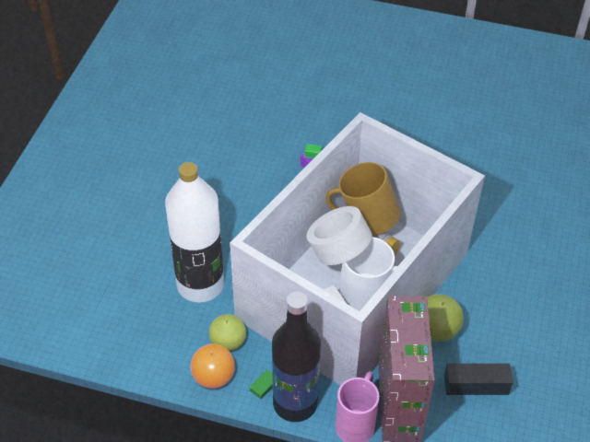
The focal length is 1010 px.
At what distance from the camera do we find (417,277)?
169.8 cm

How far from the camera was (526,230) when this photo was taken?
1.96 meters

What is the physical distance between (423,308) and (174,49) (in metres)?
1.00

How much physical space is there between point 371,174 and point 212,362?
0.46 meters

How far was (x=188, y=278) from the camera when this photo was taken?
5.865 ft

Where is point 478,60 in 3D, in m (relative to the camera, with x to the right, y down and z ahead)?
(0.413, -0.361, 2.269)

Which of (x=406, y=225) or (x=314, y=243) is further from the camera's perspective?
(x=406, y=225)

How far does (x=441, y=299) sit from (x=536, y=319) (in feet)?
0.65

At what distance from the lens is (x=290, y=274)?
160.9 cm

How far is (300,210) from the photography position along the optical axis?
1.80m

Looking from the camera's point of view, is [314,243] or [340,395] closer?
[340,395]

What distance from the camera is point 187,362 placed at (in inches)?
69.26

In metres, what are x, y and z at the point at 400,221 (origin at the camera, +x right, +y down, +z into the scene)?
(0.205, 0.001, 1.959)

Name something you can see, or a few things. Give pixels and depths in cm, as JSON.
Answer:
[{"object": "block", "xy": [477, 378], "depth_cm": 169.7}]

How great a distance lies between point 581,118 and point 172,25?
3.089ft

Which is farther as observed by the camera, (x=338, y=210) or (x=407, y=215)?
(x=407, y=215)

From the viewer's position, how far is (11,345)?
177.8 cm

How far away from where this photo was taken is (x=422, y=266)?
1694 millimetres
